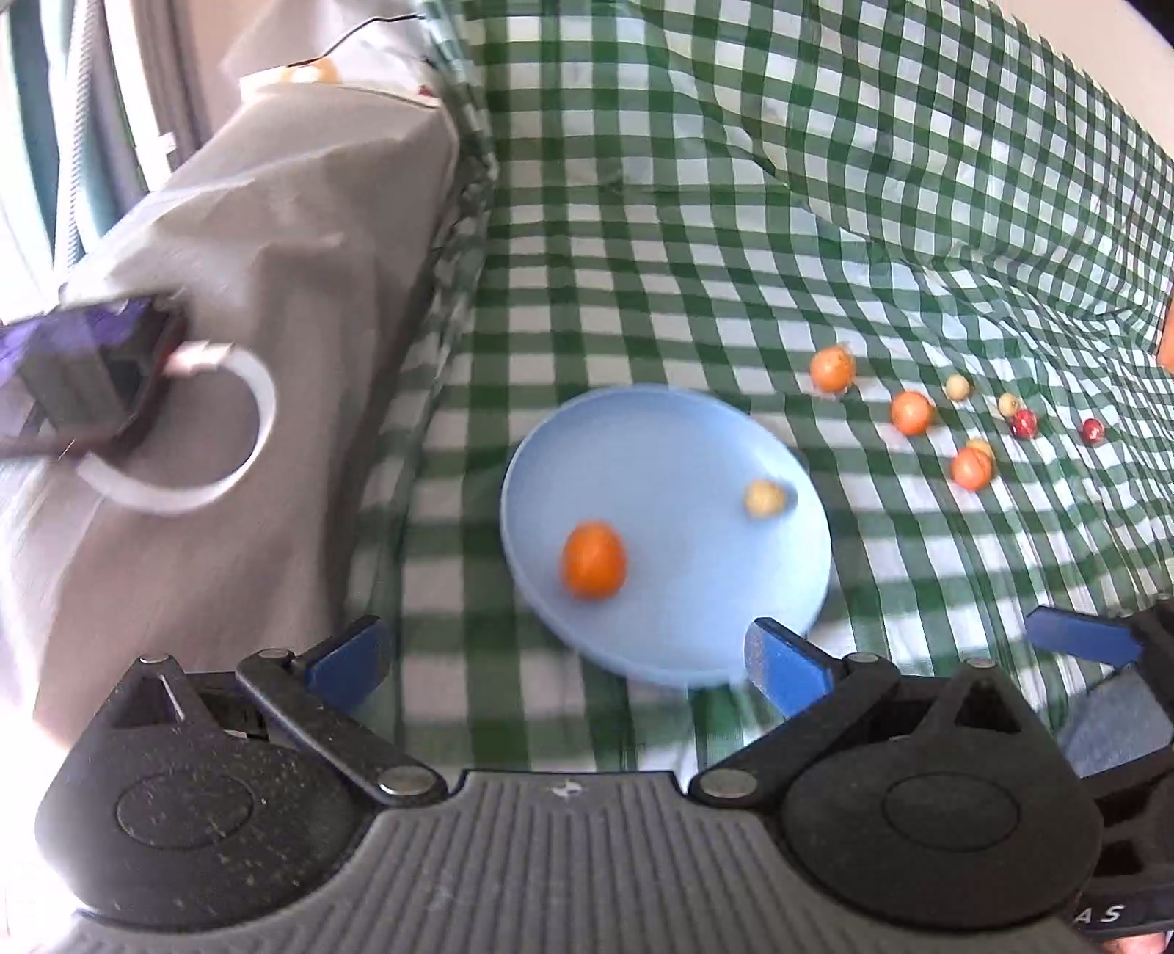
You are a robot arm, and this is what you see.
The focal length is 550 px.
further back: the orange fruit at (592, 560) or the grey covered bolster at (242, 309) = orange fruit
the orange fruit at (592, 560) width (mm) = 35
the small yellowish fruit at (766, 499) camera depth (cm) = 31.4
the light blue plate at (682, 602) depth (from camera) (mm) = 290
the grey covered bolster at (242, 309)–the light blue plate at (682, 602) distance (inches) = 10.4
